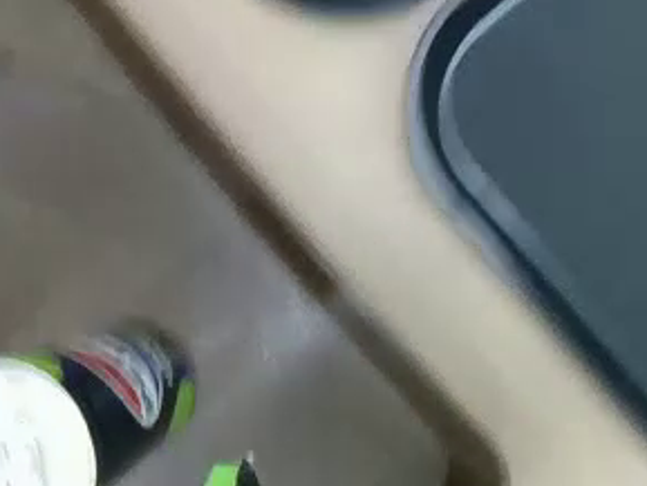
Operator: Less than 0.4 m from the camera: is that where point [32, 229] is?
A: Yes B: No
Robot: A
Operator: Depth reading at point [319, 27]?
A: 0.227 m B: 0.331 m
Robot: B
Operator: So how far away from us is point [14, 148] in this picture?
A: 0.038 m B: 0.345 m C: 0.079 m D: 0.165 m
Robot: B
